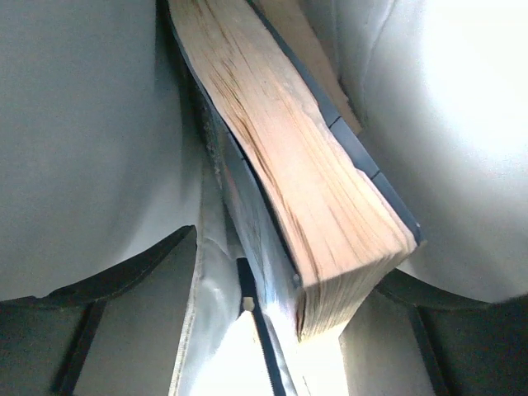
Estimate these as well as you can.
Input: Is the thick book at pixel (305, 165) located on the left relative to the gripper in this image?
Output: No
